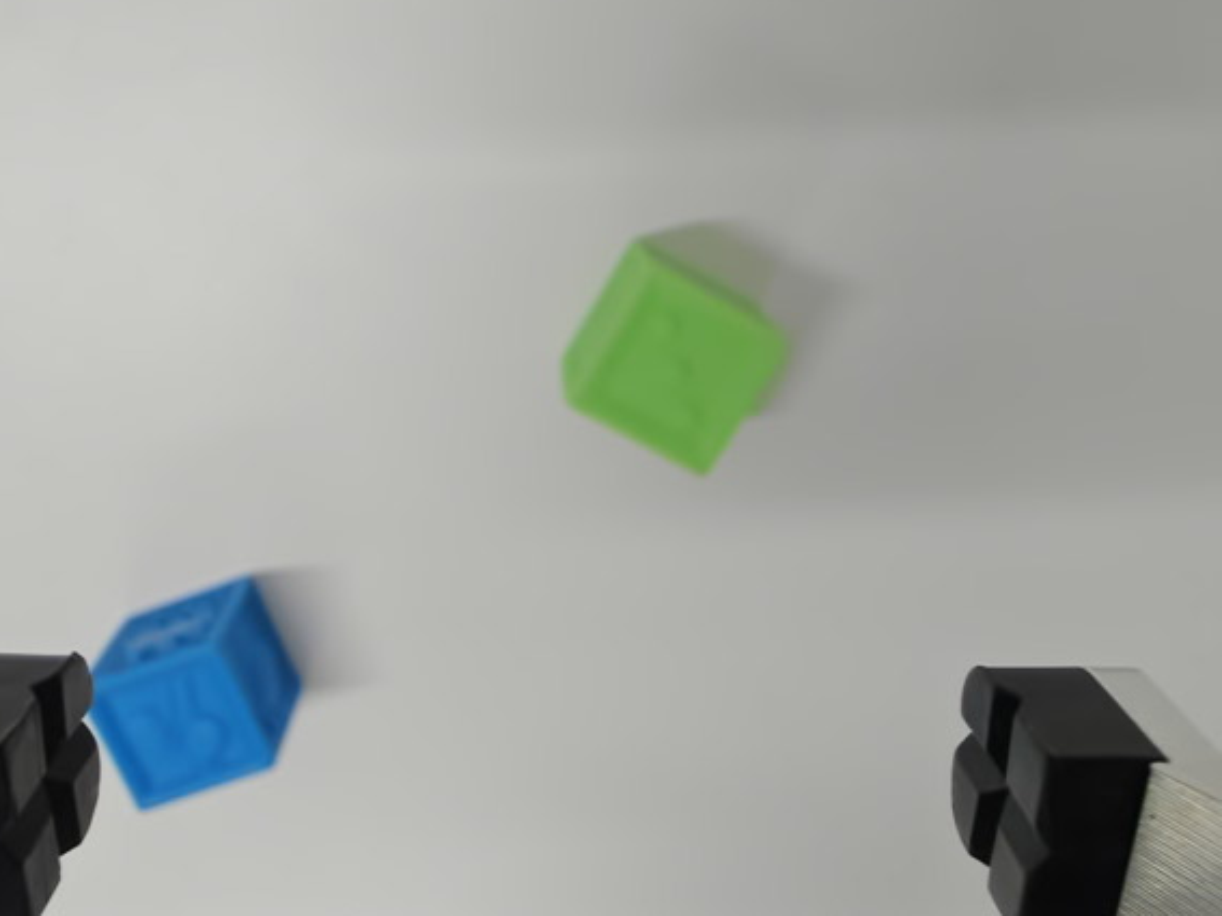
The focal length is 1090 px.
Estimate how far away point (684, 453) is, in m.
0.36
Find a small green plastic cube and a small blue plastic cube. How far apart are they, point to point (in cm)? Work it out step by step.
Small green plastic cube: at (673, 356), depth ~ 35.4 cm
Small blue plastic cube: at (199, 684), depth ~ 38.8 cm
Difference across the image ~ 20.0 cm
Depth difference = 38.8 - 35.4 = 3.4 cm
Total distance = sqrt(difference across the image**2 + depth difference**2) = sqrt(20.0**2 + 3.4**2) = 20.3 cm
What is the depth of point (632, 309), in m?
0.35
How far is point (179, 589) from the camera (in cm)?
43.3
